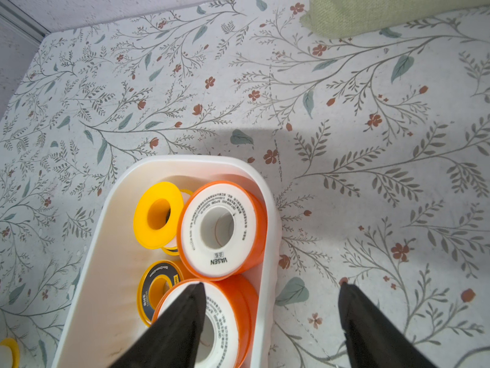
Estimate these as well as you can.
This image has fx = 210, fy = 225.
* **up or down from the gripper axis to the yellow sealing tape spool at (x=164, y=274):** Down.
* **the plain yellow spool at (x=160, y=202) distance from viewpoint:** 0.203 m.
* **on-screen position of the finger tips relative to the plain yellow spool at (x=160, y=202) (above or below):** Below.
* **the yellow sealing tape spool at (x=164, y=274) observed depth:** 0.203 m.
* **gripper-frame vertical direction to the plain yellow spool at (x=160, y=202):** Down.
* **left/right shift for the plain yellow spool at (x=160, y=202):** 0.110 m to the left.
